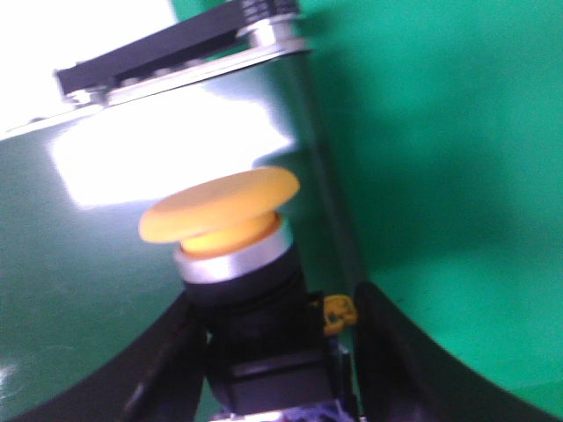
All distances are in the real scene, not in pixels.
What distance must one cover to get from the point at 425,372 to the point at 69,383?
184mm

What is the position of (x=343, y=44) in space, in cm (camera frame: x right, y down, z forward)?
(3.3, -7.9, 22.0)

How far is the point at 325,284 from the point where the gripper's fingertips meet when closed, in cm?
6.4

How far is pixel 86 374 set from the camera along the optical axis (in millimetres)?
197

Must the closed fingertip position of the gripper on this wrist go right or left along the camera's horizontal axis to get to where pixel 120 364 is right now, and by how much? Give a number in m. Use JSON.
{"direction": "left", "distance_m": 0.030}

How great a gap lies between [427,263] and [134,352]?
19.3cm

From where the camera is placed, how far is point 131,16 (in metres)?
0.217

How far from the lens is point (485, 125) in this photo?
22.3 centimetres

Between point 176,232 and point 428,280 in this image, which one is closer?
point 176,232

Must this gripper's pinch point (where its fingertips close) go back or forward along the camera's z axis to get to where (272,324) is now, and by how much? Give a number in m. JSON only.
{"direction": "back", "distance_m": 0.021}

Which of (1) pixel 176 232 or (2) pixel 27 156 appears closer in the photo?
(1) pixel 176 232

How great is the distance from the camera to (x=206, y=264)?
95 millimetres

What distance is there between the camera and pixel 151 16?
21.5 cm

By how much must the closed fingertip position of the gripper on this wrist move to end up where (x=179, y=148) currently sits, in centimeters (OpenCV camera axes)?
(-4.3, -5.3, 5.8)

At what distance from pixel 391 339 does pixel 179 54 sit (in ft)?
0.464

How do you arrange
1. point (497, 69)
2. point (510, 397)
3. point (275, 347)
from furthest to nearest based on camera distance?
point (497, 69) > point (275, 347) > point (510, 397)

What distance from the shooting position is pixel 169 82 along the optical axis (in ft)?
0.561

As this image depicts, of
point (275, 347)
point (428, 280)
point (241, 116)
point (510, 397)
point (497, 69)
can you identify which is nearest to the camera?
point (510, 397)

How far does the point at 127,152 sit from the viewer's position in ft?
0.582

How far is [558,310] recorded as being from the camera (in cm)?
23.9

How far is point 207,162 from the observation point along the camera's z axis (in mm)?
175

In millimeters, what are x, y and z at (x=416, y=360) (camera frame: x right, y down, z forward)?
(23, 27, 73)

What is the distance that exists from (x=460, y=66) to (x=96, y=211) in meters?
0.186

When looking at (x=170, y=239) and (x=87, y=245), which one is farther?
(x=87, y=245)

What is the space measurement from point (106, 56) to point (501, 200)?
0.675 feet

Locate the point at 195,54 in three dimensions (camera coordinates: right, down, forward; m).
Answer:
(-0.034, -0.060, 0.178)

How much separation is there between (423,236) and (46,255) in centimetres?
18.5
